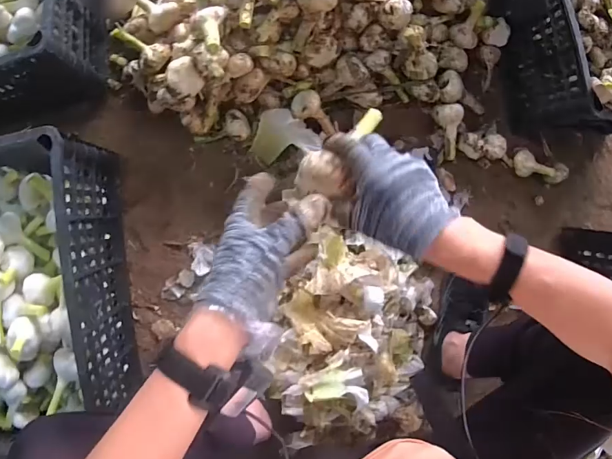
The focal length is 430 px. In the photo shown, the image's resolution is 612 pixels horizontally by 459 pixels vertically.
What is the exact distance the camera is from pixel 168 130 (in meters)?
0.664

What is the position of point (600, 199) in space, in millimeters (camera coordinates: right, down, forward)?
(666, -75, 788)

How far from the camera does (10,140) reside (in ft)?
1.388

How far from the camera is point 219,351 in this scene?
303mm

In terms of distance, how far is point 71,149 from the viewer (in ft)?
1.566

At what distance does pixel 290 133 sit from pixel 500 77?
1.406 ft

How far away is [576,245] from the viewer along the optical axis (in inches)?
27.76

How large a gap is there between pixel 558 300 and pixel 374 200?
18.1 cm

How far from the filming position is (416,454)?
403 millimetres

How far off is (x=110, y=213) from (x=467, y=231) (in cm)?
53.7

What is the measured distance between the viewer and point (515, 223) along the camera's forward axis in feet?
2.402

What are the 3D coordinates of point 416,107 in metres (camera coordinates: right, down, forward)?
(0.198, -0.218, 0.719)

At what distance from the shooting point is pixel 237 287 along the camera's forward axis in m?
0.305

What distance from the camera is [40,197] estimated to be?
1.714ft

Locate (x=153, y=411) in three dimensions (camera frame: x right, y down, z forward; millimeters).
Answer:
(-107, 129, 266)
